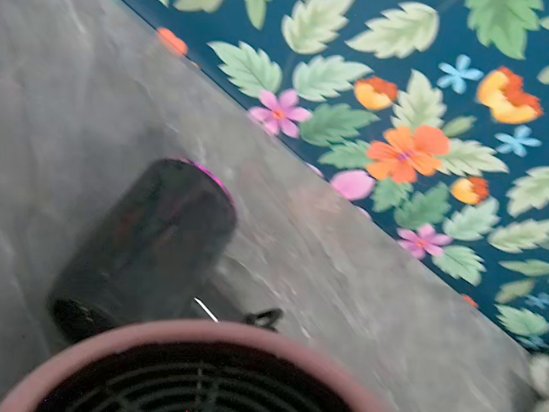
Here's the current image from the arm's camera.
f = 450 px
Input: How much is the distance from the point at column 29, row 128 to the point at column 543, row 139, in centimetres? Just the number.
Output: 44.6
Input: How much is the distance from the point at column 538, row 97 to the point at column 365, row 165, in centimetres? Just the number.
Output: 16.0
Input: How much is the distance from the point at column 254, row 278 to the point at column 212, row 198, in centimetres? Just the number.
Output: 11.9
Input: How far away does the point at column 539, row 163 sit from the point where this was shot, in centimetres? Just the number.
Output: 48.0
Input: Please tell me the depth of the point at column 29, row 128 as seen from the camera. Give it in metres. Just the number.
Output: 0.285
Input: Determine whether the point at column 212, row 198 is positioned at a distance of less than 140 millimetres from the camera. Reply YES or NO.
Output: NO
